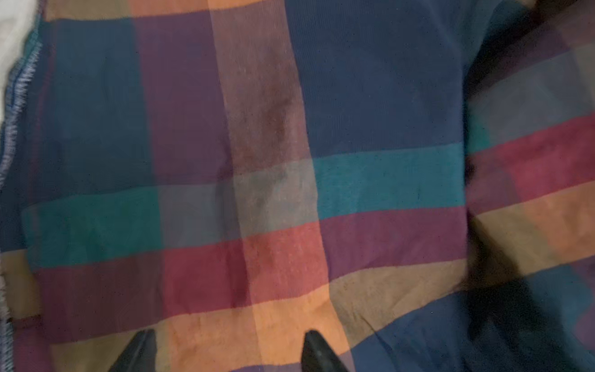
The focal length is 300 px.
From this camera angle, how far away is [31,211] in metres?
0.14

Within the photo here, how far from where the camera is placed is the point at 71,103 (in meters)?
0.15

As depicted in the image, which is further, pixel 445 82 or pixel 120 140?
pixel 445 82

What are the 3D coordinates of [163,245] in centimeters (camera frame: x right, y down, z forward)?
(-7.5, 3.2, 15.9)

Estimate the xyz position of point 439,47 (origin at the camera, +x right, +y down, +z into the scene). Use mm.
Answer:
(79, -76, 197)

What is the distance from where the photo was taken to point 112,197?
0.15 metres

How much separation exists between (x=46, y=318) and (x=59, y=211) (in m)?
0.05

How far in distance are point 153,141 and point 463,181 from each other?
18.2 cm

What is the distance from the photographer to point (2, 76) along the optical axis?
143 millimetres

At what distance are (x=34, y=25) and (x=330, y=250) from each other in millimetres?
220

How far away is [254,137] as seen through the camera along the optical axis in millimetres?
183

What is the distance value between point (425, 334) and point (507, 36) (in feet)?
0.60

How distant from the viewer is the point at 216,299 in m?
0.17

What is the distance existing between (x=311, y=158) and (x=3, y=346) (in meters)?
0.19

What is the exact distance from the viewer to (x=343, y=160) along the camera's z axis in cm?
18.9

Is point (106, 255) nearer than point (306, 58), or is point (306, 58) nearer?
point (106, 255)

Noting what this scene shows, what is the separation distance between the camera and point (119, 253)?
0.15 metres

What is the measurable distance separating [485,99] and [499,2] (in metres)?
0.06

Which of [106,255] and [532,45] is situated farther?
[532,45]

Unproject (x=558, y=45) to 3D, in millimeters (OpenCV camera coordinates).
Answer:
(133, -70, 194)

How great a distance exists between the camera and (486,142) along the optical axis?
199mm
